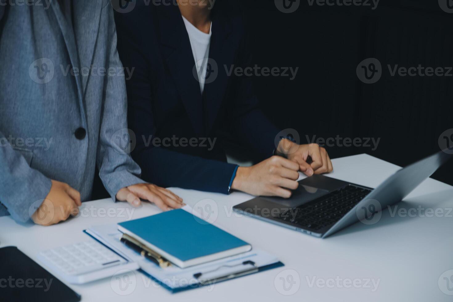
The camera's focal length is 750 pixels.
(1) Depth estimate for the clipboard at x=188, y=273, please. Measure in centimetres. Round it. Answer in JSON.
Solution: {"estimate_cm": 120}
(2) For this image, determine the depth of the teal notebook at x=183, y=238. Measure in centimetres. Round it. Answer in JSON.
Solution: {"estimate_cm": 129}
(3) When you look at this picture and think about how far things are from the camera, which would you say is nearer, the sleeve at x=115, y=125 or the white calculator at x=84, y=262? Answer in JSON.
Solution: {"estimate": "white calculator"}
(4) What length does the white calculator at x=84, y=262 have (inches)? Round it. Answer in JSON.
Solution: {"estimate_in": 6}
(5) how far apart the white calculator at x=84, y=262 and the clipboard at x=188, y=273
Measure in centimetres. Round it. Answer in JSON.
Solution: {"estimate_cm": 17}
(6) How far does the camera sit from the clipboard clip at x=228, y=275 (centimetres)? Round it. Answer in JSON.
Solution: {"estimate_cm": 122}
